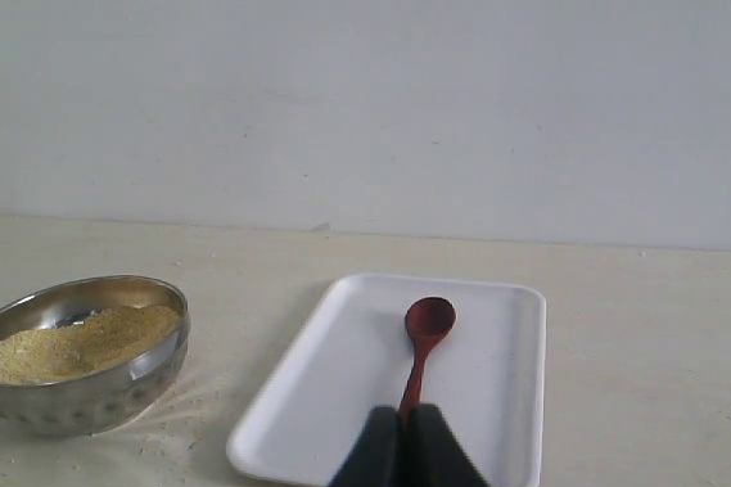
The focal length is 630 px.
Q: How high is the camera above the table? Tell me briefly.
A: It's 29.1 centimetres up.
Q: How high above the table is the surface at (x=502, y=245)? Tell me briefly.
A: It's 0.0 centimetres up.
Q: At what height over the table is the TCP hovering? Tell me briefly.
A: I'd estimate 20.6 centimetres.
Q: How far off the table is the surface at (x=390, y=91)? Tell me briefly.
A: Its height is 16.0 centimetres.
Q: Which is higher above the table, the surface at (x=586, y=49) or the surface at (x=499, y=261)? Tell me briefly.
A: It's the surface at (x=586, y=49).
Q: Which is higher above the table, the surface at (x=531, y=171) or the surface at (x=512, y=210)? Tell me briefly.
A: It's the surface at (x=531, y=171).
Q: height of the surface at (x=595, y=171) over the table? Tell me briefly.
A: It's 8.3 centimetres up.
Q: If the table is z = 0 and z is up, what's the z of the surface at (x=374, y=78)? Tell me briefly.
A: Its height is 17.2 centimetres.
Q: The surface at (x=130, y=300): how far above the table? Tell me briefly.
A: Its height is 5.1 centimetres.
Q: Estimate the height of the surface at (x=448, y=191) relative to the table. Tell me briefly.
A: It's 5.6 centimetres up.
